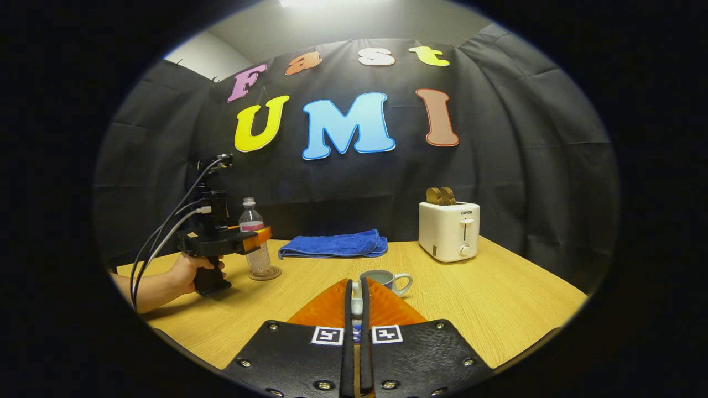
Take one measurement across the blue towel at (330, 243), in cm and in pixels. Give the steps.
True size ≈ 34.4 cm
Endpoints: (284, 245), (387, 242)
Size in pixels = √((387 - 284)² + (245 - 242)²) = 103 px
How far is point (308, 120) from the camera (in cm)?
62.9
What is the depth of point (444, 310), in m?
0.21
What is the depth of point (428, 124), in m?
0.58
